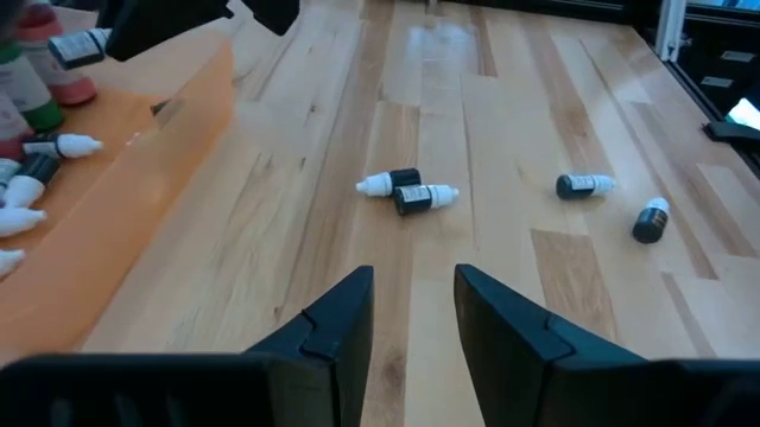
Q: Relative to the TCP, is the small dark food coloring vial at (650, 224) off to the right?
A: Yes
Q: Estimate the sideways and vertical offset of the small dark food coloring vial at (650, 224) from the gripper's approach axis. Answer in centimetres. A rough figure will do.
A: Move the gripper 19 cm to the right and 5 cm down.
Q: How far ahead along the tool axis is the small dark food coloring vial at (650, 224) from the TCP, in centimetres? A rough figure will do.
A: About 17 cm along the axis.
